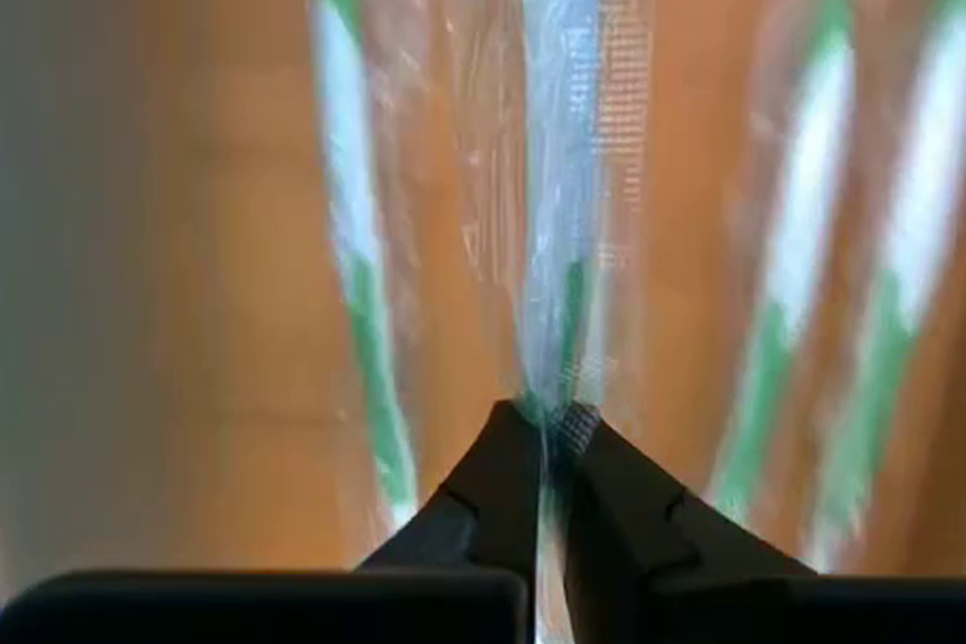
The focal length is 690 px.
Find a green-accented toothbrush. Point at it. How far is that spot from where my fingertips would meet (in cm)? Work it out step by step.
Where the fingertips would meet: at (546, 430), depth ≈ 10.9 cm
Green-accented toothbrush: at (941, 121), depth ≈ 13.7 cm
Forward = object depth - fingertip depth = 13.7 - 10.9 = 2.8 cm
Right of the fingertips ≈ 8.3 cm
Down from the fingertips ≈ -5.7 cm
Total distance = √(forward² + right² + down²) = √(2.8² + 8.3² + (-5.7)²) = 10.5 cm
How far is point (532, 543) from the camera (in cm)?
6.3
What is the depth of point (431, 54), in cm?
13.4
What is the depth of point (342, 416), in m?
0.158
